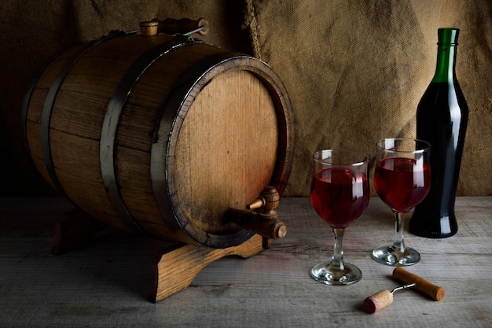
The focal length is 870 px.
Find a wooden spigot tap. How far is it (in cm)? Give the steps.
Pixel: (261, 216)
Endpoints: (229, 208), (286, 230)
Apparent size = √((286 − 229)² + (230 − 208)²) = 61 px
True size ≈ 7.7 cm
Depth = focal length × true size / apparent size = 870 × 7.7 / 61 = 109.8 cm
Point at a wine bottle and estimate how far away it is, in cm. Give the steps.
Pixel: (442, 141)
Endpoints: (436, 237), (449, 28)
Apparent size = √((449 − 436)² + (237 − 28)²) = 209 px
True size ≈ 29.5 cm
Depth = focal length × true size / apparent size = 870 × 29.5 / 209 = 122.8 cm
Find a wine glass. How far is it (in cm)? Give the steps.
Pixel: (339, 205)
Endpoints: (335, 284), (340, 149)
Apparent size = √((340 − 335)² + (284 − 149)²) = 135 px
True size ≈ 16.9 cm
Depth = focal length × true size / apparent size = 870 × 16.9 / 135 = 108.9 cm
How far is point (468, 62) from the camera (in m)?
1.360
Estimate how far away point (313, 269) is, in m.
1.151
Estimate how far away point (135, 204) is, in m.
1.068
